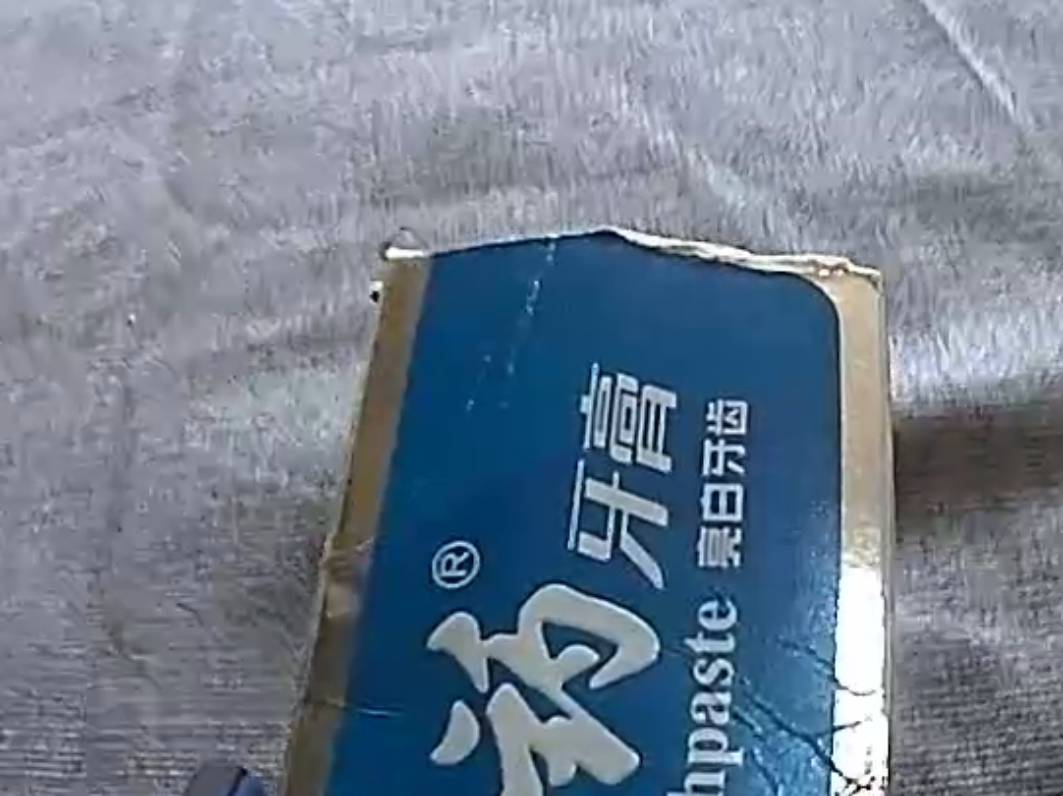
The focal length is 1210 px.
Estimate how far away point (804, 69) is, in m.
0.21
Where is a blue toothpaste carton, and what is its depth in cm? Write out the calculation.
Location: (588, 749)
Endpoints: (315, 639), (886, 702)
Apparent size = √((886 − 315)² + (702 − 639)²) = 574 px
Physical size ≈ 5.2 cm
Depth = focal length × physical size ÷ apparent size = 1210 × 5.2 ÷ 574 = 11.0 cm
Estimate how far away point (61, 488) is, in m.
0.19
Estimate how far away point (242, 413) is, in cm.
19.0
